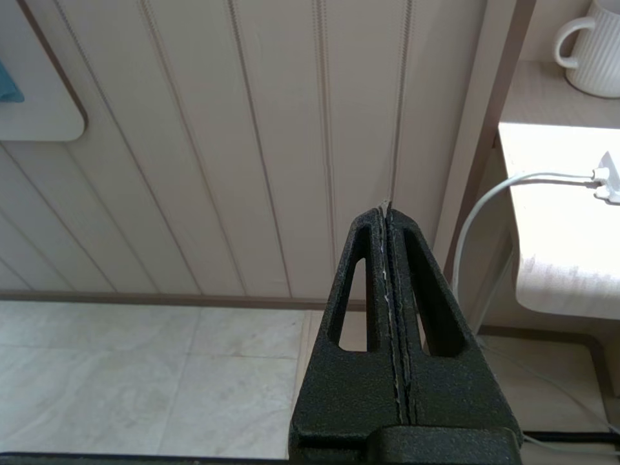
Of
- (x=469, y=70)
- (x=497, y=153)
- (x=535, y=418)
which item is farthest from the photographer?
(x=535, y=418)

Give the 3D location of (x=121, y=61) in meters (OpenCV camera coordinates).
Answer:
(-0.288, -0.265, 0.670)

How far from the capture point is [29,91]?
71.9cm

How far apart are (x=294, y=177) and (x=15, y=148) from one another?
1.735ft

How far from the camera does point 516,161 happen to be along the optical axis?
427 millimetres

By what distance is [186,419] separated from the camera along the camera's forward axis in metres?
1.001

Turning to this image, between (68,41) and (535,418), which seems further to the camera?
(535,418)

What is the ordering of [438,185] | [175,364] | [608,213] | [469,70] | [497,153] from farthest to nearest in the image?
[175,364] → [438,185] → [469,70] → [497,153] → [608,213]

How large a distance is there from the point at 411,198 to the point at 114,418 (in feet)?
2.835

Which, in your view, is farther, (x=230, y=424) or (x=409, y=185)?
(x=230, y=424)

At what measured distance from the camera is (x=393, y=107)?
67.5 centimetres

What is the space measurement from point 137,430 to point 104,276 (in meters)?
0.402

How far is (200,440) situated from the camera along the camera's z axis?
96.7 centimetres

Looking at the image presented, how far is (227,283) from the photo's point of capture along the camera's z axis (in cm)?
112.8

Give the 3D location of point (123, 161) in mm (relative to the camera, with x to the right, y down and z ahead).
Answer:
(-353, -136, 828)

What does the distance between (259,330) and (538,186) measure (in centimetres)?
87.4

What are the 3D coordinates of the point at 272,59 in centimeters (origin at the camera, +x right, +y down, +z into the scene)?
(-5.5, -26.1, 63.6)

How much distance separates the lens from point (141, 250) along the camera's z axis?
1042 mm

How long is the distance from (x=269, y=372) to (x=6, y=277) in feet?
2.539

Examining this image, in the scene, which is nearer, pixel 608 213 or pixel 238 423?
pixel 608 213

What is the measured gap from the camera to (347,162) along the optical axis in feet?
2.552

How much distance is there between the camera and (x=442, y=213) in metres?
0.837

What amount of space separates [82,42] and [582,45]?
69.4 cm
